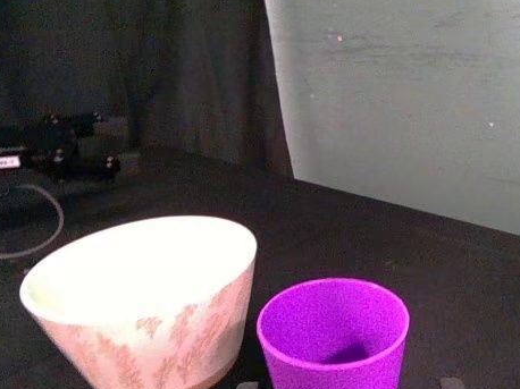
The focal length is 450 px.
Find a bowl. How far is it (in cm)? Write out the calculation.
Position in the image: (150, 343)
Opposite edges: (49, 338), (251, 288)
Size in the image = √((251 − 49)² + (338 − 288)²) = 208 px
True size ≈ 10.6 cm
Distance from the camera = focal length × true size ÷ size in the image = 450 × 10.6 ÷ 208 = 22.9 cm
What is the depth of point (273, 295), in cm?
37.3
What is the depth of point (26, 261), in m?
0.45
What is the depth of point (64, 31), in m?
0.78
